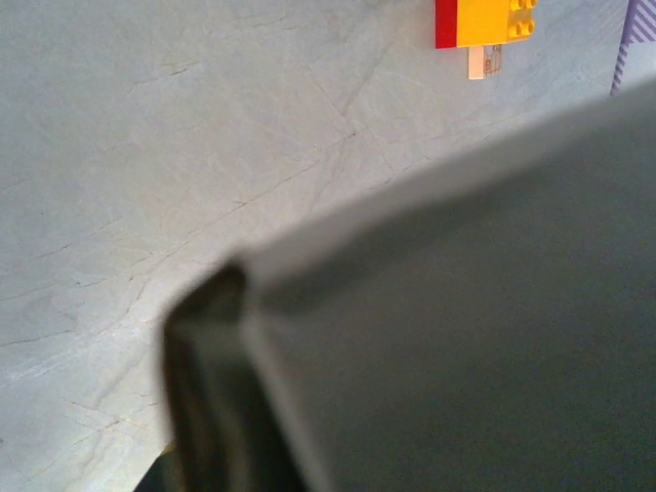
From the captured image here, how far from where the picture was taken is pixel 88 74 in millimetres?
178

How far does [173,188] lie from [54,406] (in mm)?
131

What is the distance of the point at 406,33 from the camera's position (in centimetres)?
28.7

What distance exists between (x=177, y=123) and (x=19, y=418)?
0.169 m

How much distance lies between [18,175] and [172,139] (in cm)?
6.9

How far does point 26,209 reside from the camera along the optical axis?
0.178 metres

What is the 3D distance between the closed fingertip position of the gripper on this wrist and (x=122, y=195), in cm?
16.0

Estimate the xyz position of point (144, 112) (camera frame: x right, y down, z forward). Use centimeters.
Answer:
(-8.7, -6.6, 19.6)

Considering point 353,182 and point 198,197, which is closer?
point 198,197

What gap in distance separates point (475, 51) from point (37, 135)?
318 millimetres

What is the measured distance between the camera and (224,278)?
24.1 cm

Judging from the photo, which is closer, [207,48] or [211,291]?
[207,48]

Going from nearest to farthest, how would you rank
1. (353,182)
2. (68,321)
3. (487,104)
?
(68,321)
(353,182)
(487,104)

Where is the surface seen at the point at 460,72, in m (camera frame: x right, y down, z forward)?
(0.117, -0.148, 0.338)

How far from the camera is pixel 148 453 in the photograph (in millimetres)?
254

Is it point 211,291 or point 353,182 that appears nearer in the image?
point 211,291

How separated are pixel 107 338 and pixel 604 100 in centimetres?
62.8

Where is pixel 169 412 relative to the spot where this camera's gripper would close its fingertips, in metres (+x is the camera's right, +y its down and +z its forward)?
(-0.098, 0.070, 0.161)

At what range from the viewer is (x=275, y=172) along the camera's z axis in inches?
9.97

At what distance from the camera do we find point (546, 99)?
446mm

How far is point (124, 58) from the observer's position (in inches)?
7.26

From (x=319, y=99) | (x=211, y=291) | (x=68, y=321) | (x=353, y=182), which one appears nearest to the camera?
(x=68, y=321)

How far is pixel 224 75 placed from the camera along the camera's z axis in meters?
0.216

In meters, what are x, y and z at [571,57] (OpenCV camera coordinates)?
(0.284, -0.216, 0.454)

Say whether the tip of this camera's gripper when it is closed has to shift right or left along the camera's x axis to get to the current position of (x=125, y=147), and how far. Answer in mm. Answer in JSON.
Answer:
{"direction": "left", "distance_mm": 97}

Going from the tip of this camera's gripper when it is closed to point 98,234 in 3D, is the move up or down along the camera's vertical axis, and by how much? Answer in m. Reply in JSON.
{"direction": "up", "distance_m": 0.042}

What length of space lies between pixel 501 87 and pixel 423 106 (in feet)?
0.384
